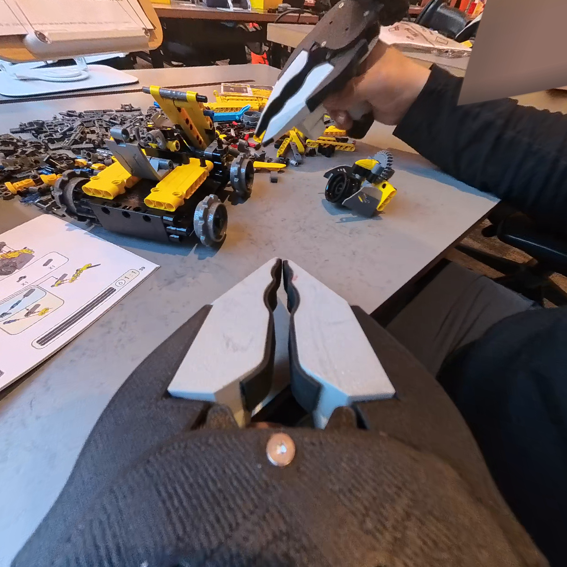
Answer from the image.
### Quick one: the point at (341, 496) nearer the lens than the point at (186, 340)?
yep

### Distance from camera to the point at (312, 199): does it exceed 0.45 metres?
nope

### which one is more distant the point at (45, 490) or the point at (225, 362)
the point at (45, 490)

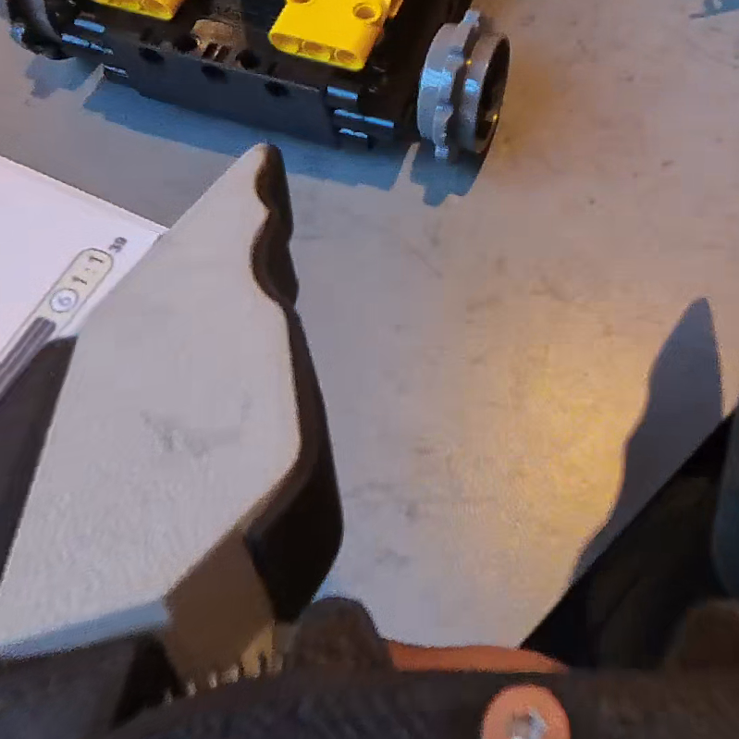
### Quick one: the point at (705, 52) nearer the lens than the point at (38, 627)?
nope

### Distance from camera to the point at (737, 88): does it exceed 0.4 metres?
nope

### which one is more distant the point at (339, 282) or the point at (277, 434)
the point at (339, 282)

